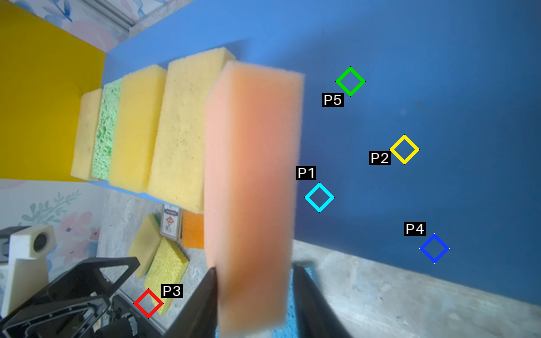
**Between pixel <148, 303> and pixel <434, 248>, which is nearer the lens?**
Pixel <434, 248>.

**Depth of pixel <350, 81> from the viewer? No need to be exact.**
11 centimeters.

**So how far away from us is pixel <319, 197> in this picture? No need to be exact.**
11 centimeters.

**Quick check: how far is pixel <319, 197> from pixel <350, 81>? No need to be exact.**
7 centimeters.

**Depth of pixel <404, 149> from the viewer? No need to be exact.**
9 centimeters.

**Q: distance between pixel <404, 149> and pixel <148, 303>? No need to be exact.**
53 centimeters.

